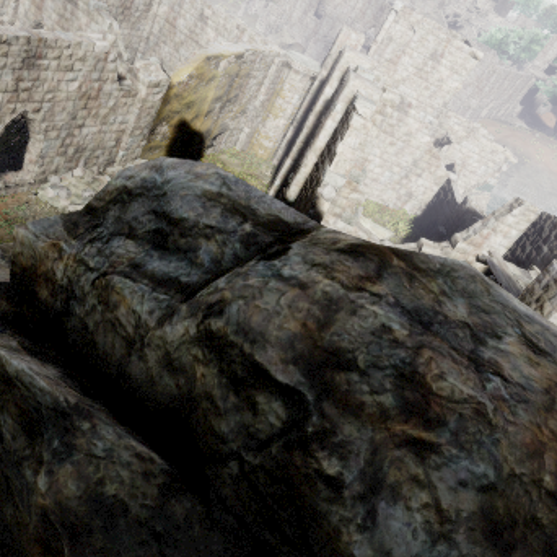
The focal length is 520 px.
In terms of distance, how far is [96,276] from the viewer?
7.99 ft

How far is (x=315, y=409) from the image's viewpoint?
1.85m

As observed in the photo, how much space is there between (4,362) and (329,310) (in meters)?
1.33

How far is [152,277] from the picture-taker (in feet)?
7.58

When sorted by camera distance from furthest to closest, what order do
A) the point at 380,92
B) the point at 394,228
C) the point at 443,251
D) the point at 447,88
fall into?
the point at 447,88
the point at 394,228
the point at 443,251
the point at 380,92

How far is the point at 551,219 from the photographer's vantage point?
853 inches

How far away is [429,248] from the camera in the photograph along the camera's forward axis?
23661 millimetres

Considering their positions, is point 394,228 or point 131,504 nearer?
point 131,504

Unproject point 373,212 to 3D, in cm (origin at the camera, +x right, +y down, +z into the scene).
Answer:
(560, -404, 3123)

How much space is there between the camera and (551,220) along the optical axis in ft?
71.0

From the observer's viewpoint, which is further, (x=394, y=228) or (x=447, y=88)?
(x=447, y=88)

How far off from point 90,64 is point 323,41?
5200 centimetres

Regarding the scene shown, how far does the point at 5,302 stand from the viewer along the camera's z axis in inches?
107

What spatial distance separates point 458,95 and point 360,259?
63533mm

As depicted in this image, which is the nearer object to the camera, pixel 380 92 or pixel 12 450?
pixel 12 450

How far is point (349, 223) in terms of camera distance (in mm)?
23010

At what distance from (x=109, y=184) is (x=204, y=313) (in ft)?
3.57

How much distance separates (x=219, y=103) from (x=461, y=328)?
25760 mm

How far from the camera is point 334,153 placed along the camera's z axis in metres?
18.8

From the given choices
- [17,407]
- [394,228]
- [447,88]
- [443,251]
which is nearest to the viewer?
[17,407]

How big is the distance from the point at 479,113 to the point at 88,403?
2647 inches

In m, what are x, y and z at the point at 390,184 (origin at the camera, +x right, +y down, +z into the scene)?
(6.73, -5.82, 31.88)

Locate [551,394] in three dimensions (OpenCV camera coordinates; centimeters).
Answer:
(91, 38, 187)
